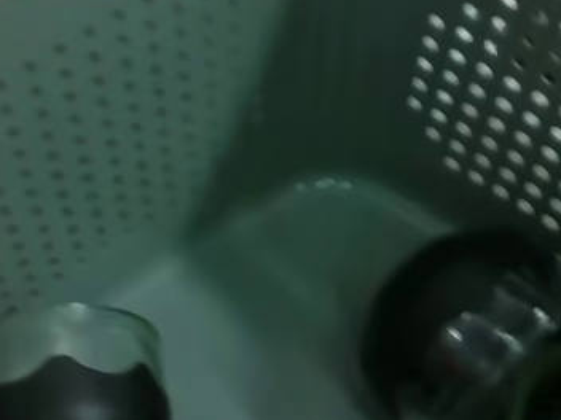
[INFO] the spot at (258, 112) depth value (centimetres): 35.3
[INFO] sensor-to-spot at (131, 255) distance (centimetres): 35.9
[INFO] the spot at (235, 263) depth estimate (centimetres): 37.8
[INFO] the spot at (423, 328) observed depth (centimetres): 29.6
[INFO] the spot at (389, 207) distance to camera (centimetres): 39.6
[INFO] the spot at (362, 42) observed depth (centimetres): 34.0
